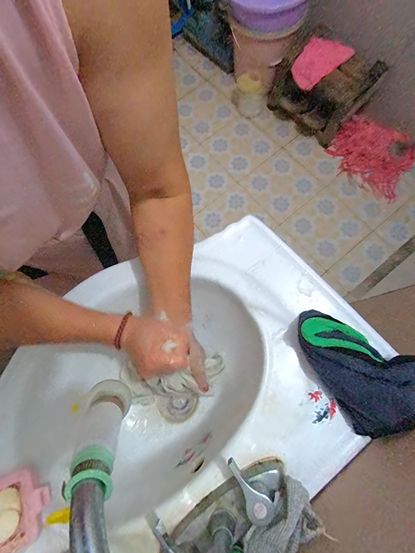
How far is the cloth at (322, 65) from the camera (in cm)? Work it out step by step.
Endpoints: (298, 87), (350, 46)
Real span ~ 27.3 cm
Apparent span = sqrt((350 - 298)**2 + (87 - 46)**2) = 66 px
Focal length ~ 270 px
Depth = focal length * real span / apparent span = 270 * 27.3 / 66 = 111.7 cm
